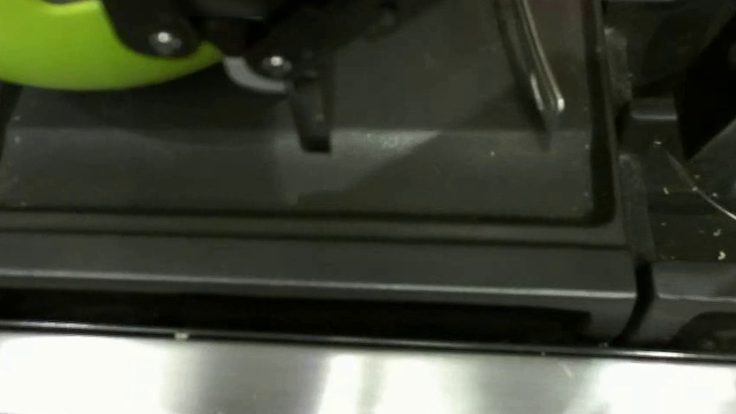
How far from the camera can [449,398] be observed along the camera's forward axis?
8.86 inches

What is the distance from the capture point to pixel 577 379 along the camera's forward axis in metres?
0.225

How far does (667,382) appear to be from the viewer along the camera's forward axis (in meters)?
0.223

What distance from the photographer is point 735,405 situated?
0.718 ft

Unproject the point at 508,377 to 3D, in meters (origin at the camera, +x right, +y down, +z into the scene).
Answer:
(0.050, 0.061, 0.227)

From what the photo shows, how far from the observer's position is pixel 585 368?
227 mm

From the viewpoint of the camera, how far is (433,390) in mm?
227

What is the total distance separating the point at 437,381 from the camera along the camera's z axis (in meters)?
0.228

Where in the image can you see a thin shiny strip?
(536,61)

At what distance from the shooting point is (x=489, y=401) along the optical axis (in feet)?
0.735
